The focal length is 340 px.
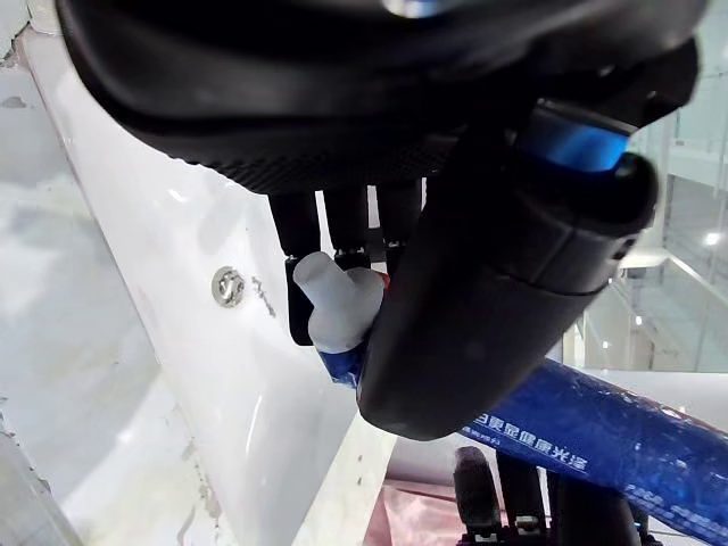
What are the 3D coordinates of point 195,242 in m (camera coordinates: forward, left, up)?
(0.391, 0.209, 0.052)

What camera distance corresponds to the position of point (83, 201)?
18.9 cm

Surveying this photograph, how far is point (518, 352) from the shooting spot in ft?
0.173

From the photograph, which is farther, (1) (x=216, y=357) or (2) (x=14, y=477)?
(1) (x=216, y=357)

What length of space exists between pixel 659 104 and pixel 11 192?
0.233m

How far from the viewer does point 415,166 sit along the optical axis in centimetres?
7.0

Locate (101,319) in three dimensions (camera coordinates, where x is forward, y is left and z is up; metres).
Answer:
(0.194, 0.156, -0.017)

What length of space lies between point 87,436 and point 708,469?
265mm

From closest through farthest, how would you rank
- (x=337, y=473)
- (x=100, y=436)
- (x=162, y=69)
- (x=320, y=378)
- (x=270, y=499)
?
1. (x=162, y=69)
2. (x=100, y=436)
3. (x=270, y=499)
4. (x=337, y=473)
5. (x=320, y=378)

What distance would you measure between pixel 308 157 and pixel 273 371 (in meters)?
0.493

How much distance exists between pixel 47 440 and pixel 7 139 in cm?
14.5

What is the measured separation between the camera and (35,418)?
0.164 m

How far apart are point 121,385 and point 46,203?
10.6 centimetres

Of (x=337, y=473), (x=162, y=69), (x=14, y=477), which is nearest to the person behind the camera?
(x=162, y=69)

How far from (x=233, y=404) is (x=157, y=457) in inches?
8.14

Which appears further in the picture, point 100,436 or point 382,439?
point 382,439

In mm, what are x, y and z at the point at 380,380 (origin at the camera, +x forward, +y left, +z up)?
(69, 0, -18)

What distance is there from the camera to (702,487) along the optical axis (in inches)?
3.37

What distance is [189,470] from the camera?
253mm

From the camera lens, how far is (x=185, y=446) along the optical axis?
253mm

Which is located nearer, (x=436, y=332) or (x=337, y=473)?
(x=436, y=332)

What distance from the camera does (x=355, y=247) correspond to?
0.133 m

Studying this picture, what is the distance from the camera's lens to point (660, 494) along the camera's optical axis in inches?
3.45
